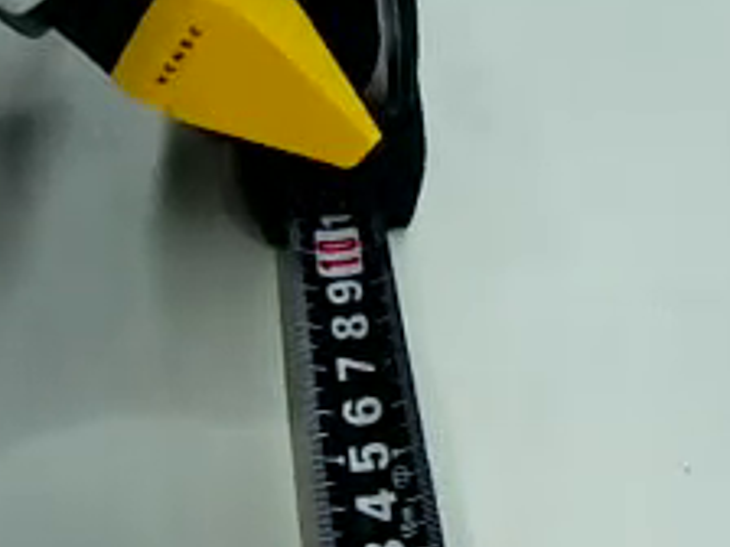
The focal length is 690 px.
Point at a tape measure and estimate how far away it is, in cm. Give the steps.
Pixel: (376, 545)
Edges: (300, 481), (425, 457)
Size in the image = √((425 - 300)² + (481 - 457)²) = 127 px
Actual size ≈ 2.3 cm
Depth = focal length × actual size / size in the image = 690 × 2.3 / 127 = 12.5 cm
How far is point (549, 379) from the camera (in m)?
0.15
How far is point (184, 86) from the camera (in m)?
0.12
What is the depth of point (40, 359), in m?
0.16
